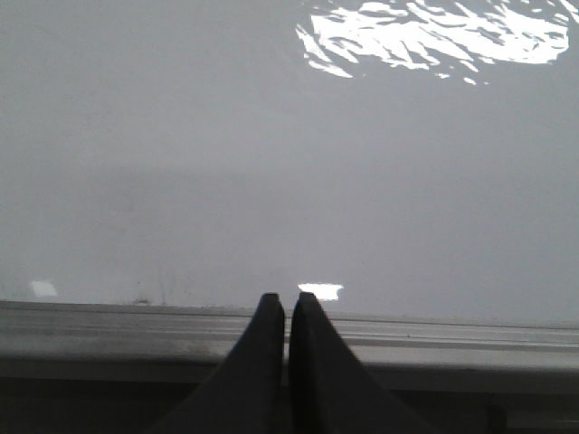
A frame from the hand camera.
Q: Range to the spot at pixel (91, 276)?
(A) 4 cm
(B) 8 cm
(C) 17 cm
(D) 2 cm
A: C
Q: What's the range from the camera to the spot at pixel (362, 294)?
(A) 17 cm
(B) 9 cm
A: A
Q: Estimate how far from the lens the spot at pixel (139, 357) is.
(A) 5 cm
(B) 15 cm
(C) 9 cm
A: B
Q: Tell me how far into the scene the spot at pixel (71, 231) sits, measured from the camera.
(A) 10 cm
(B) 17 cm
(C) 5 cm
A: B
